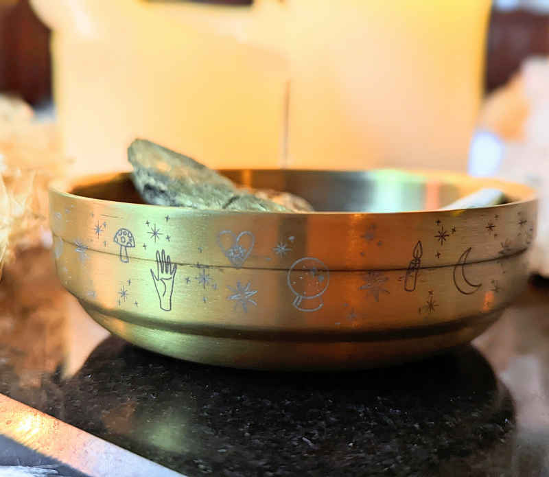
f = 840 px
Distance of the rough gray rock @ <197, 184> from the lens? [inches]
roughly 9 inches
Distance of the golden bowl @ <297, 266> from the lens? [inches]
roughly 7 inches
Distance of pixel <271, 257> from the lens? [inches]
roughly 7 inches
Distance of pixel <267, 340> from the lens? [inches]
roughly 7 inches
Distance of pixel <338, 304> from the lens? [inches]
roughly 7 inches
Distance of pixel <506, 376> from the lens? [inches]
roughly 9 inches
